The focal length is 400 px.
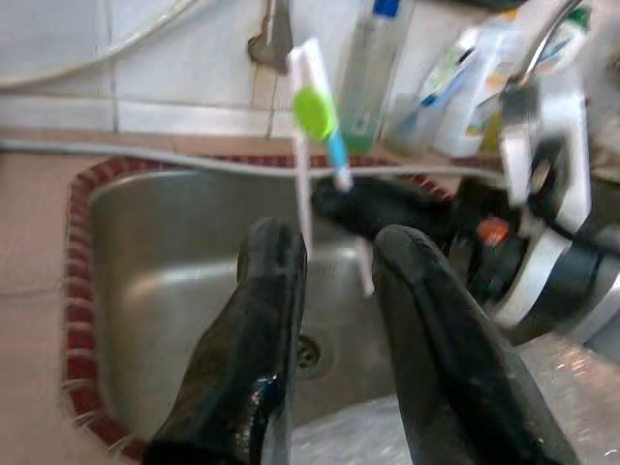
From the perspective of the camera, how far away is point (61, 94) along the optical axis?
0.399 meters

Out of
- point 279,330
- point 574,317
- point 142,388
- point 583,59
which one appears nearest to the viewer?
point 279,330

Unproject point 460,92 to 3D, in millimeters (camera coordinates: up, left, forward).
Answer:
(207, -219, 579)

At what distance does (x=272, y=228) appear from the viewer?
0.311ft

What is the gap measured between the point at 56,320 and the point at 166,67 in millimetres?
319

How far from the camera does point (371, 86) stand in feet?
1.647

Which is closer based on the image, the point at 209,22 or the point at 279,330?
the point at 279,330

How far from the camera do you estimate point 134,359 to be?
368 millimetres

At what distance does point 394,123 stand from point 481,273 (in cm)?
43.9

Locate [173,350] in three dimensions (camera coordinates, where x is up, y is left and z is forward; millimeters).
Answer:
(-124, 145, 403)

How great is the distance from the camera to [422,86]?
0.579 meters

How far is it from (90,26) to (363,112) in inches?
12.62

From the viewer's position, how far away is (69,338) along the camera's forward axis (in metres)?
0.207

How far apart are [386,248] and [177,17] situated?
429 mm

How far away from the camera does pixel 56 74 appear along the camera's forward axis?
38.5cm

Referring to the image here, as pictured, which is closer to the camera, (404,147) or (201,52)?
(201,52)

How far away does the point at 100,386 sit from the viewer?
0.619ft

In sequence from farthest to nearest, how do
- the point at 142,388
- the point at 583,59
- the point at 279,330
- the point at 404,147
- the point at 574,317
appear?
the point at 583,59
the point at 404,147
the point at 142,388
the point at 574,317
the point at 279,330

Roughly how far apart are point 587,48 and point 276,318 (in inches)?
33.77

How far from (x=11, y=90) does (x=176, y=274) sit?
246 millimetres

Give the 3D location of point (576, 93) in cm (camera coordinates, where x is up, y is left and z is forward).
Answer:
(5.3, -10.1, 14.9)

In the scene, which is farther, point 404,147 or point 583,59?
point 583,59

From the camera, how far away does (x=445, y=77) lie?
54.8 centimetres
